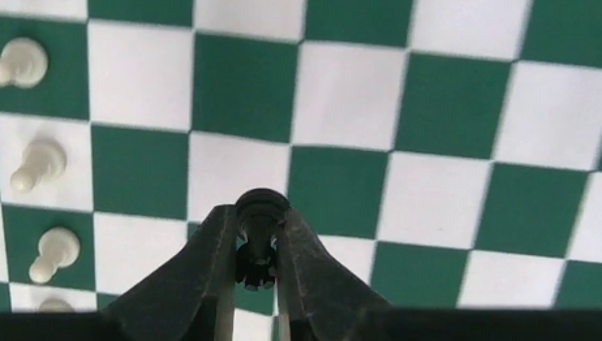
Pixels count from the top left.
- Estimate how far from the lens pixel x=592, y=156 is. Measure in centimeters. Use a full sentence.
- Pixel x=592, y=156 lies at roughly 20.9 centimeters from the camera.
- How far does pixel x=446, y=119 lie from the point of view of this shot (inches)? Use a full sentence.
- From where the picture was taken, pixel x=446, y=119 is about 8.0 inches away.
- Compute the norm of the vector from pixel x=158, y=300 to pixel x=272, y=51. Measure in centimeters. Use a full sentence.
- The distance from pixel x=158, y=300 to pixel x=272, y=51 is 12.4 centimeters.
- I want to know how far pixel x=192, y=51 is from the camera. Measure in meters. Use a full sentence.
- Seen from the camera, pixel x=192, y=51 lies at a depth of 0.192 meters.
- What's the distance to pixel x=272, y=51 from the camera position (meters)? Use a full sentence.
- Along the camera's viewing axis, pixel x=272, y=51 is 0.193 meters out.
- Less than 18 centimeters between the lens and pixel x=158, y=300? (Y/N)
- Y
